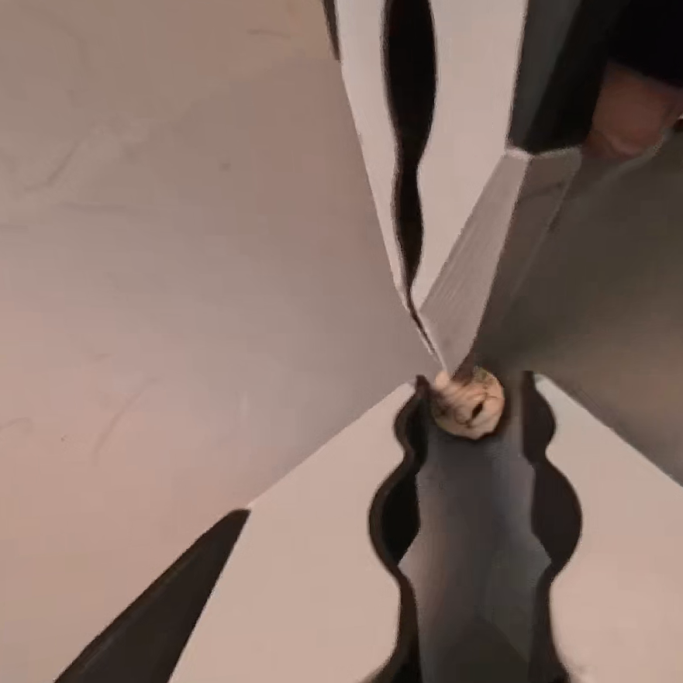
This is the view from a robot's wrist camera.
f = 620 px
Can you estimate how far the point at <78, 465> is from the grey desk @ <17, 190>? Give it in mm. A rough figure will do.
80 mm.
I wonder if the point at <278, 474> is further away from the camera than the grey desk @ <17, 190>. Write 1 for yes and 0 for no.
0
Depth of the point at <564, 342> from the viewer? Give it in mm. A rough figure will do.
150 mm.
Report the depth value at the point at <294, 319>. Give it in mm. A rough figure will do.
170 mm.
Which is at less depth: the point at <558, 552> or the point at <281, 365>?
The point at <558, 552>.
